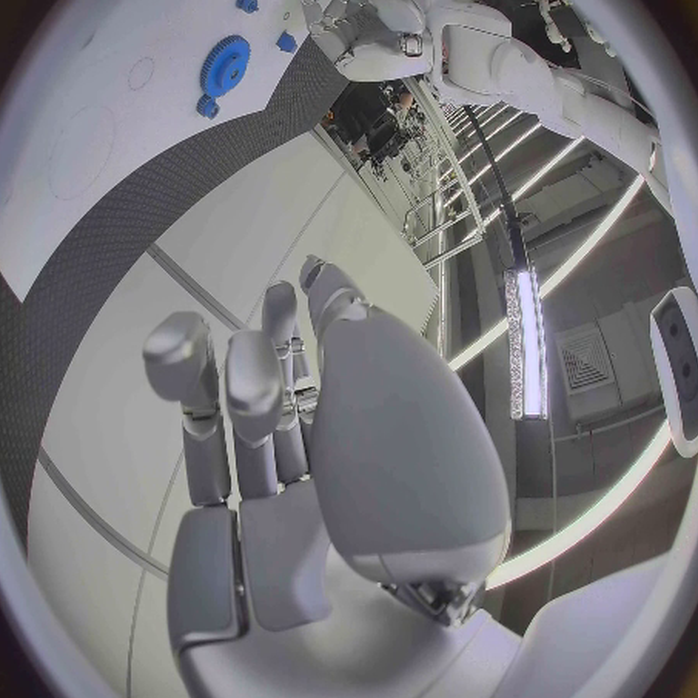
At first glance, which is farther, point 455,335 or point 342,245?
point 455,335

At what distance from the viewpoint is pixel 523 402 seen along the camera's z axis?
45.5 cm

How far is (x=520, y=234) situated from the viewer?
50.5 cm

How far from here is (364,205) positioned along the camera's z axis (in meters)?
1.20

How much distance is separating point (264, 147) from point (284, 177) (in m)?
0.76

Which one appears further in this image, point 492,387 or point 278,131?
point 492,387

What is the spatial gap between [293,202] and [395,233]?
699mm

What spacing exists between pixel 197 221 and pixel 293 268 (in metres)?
0.53

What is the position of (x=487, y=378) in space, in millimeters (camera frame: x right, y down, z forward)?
(1666, 279, 2180)

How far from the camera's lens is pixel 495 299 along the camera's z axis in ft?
7.31

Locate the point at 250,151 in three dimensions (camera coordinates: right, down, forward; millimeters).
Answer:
(-183, -296, 297)

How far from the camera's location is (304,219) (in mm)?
1039

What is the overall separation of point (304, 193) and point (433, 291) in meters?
1.14

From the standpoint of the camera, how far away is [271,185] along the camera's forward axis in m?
0.93

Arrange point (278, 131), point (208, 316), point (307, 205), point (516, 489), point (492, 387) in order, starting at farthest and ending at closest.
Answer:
point (492, 387) → point (516, 489) → point (307, 205) → point (208, 316) → point (278, 131)

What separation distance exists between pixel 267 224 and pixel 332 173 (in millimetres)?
467

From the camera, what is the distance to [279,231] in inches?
38.78

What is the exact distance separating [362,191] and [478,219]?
32.93 inches

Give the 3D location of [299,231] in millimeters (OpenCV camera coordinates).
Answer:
(-263, -505, 1038)

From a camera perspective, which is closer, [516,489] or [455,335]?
[516,489]

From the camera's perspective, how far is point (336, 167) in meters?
1.07

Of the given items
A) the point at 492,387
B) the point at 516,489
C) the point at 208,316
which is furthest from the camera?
the point at 492,387

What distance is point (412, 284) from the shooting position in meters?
1.48
